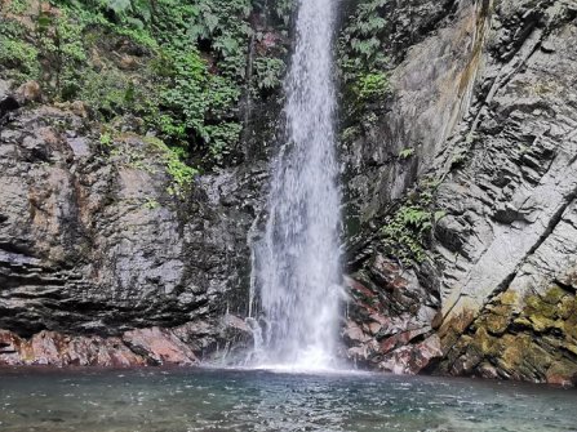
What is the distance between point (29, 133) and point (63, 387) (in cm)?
554

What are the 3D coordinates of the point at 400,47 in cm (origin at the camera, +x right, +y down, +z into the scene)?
(315, -457, 1599)

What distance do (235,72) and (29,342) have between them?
352 inches

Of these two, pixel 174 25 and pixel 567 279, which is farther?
pixel 174 25

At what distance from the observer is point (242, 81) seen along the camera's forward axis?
16.2 meters

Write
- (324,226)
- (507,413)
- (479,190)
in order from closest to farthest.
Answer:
(507,413)
(479,190)
(324,226)

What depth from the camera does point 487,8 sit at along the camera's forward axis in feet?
44.4

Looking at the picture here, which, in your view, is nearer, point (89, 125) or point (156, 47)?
point (89, 125)

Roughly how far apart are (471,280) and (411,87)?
5965mm

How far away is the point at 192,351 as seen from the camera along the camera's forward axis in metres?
11.5

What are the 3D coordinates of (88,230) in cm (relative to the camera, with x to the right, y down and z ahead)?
(-364, 30, 1137)

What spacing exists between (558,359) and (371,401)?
3.97 meters

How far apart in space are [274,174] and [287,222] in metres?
1.38

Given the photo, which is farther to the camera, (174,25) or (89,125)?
(174,25)

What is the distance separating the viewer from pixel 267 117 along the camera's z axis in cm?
1569

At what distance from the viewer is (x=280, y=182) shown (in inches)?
576

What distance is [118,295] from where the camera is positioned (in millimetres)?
11224

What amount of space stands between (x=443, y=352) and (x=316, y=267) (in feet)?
12.5

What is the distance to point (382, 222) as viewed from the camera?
42.3 feet

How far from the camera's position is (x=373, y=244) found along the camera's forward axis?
1275 centimetres

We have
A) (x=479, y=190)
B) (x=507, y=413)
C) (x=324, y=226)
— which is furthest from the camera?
(x=324, y=226)

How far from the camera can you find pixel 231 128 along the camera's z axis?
49.4 ft

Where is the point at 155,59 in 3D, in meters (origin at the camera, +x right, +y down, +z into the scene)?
(-3.19, -3.83, 15.23)
